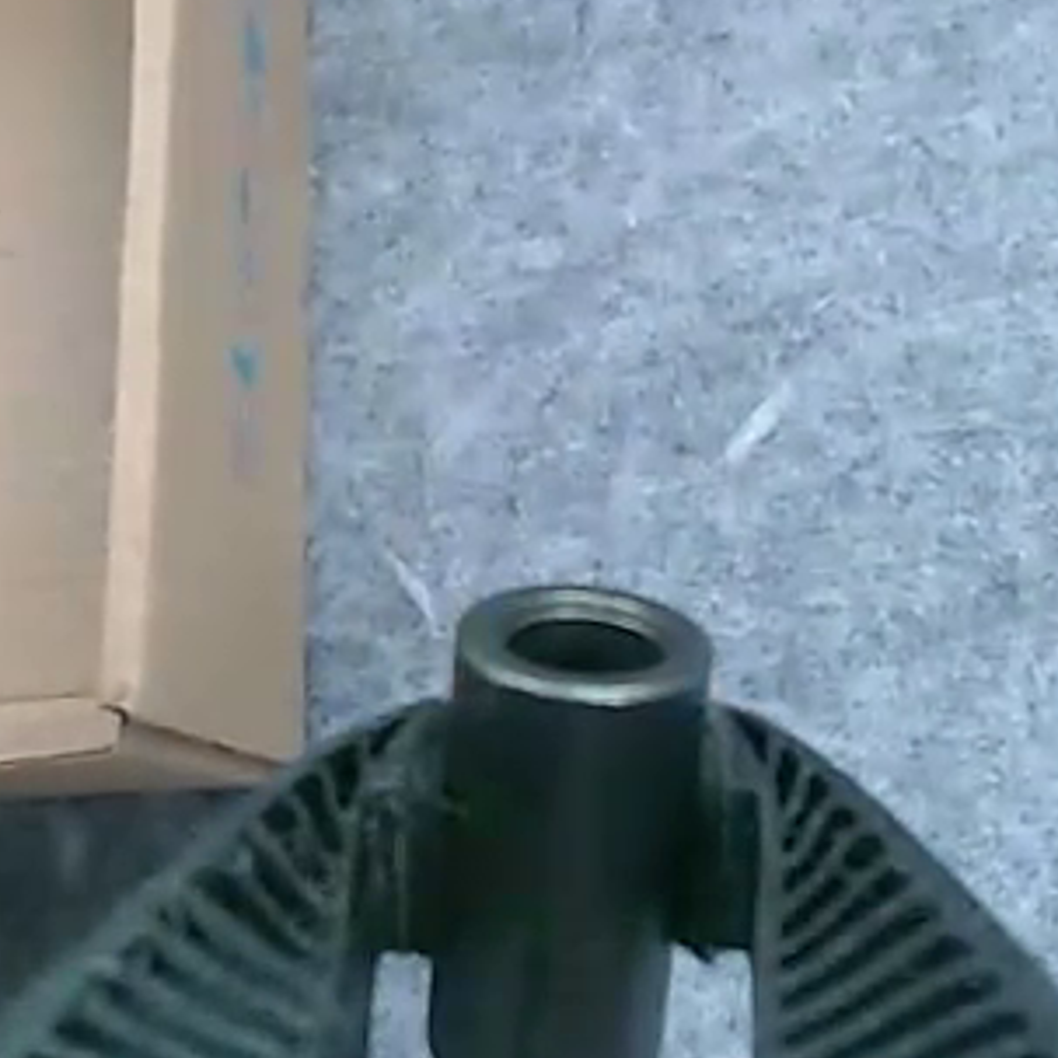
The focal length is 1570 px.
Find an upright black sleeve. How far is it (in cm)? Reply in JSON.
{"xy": [563, 832], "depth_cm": 11.3}
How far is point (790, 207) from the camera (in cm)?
22.5
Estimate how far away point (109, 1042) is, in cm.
8.6
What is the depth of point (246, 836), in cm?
10.5
